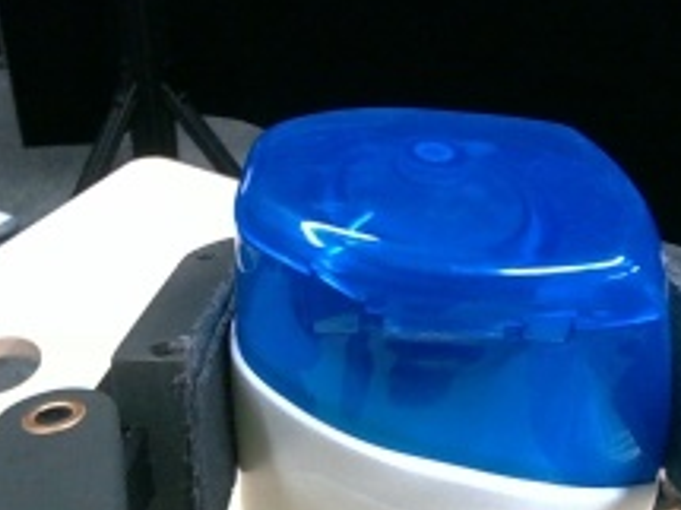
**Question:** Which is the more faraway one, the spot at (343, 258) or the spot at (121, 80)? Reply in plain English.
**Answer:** My answer is the spot at (121, 80).

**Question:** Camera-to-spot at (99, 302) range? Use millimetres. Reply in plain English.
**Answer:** About 466 millimetres from the camera.

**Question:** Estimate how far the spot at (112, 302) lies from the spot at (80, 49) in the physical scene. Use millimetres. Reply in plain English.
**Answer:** About 1194 millimetres apart.

